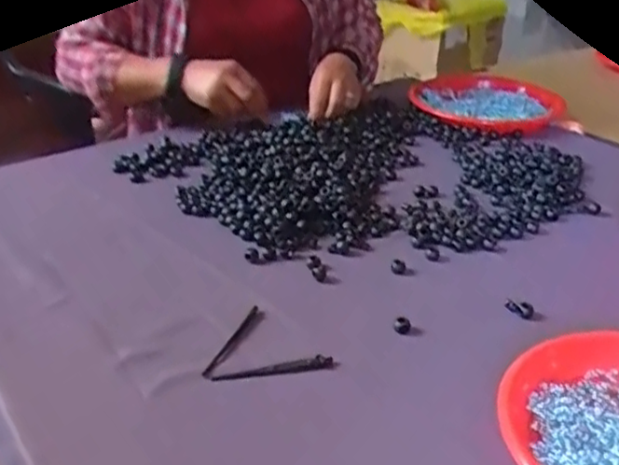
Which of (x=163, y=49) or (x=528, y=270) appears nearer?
(x=528, y=270)

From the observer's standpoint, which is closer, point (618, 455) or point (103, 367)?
point (618, 455)

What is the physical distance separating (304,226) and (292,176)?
0.317ft

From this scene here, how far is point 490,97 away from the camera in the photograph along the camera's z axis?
1.13 m

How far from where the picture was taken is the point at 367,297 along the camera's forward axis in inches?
26.22

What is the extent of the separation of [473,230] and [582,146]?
32.6 cm

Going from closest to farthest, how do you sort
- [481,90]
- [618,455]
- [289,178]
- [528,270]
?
[618,455], [528,270], [289,178], [481,90]

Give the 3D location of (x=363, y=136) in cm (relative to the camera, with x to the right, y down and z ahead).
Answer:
(7.9, -14.1, 99.1)

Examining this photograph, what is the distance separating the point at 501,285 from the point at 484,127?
0.45 meters

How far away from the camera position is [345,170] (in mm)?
877

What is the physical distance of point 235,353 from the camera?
1.952 ft

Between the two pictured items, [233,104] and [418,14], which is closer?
[233,104]

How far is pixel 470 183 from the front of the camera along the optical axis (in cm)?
88.4

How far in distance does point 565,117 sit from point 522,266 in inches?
18.24

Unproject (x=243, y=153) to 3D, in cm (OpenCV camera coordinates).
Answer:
(-9.1, -10.9, 92.8)

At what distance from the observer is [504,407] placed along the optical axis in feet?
1.66

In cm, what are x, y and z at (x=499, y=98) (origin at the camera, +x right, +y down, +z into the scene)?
(31.6, -22.3, 112.0)

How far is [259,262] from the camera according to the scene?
28.38 inches

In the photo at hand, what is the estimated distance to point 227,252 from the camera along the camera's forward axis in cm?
73.1

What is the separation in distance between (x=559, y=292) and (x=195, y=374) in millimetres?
369

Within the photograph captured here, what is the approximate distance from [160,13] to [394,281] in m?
0.61

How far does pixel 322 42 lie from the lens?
3.829ft

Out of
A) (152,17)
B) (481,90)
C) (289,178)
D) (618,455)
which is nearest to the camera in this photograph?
(618,455)
